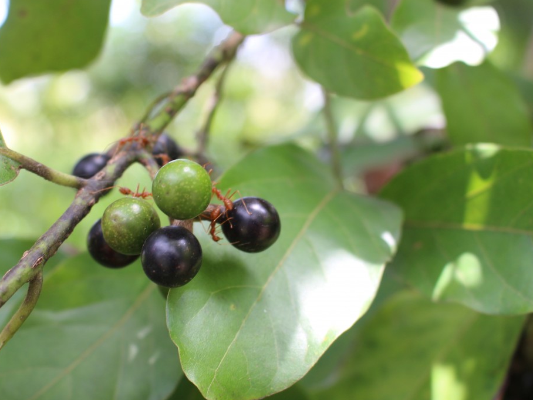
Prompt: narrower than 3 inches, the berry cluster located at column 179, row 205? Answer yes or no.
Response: Yes.

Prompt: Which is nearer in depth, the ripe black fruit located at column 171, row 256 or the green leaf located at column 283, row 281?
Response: Going with the ripe black fruit.

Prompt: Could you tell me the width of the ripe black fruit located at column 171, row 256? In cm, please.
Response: Just about 1.1 centimetres.

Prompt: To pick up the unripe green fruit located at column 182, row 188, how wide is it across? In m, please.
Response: I'd estimate 0.011 metres.

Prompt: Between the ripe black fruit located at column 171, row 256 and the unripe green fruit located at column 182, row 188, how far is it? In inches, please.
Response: Straight line: 0.5 inches.

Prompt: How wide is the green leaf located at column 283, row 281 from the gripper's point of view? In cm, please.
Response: It's about 3.4 centimetres across.

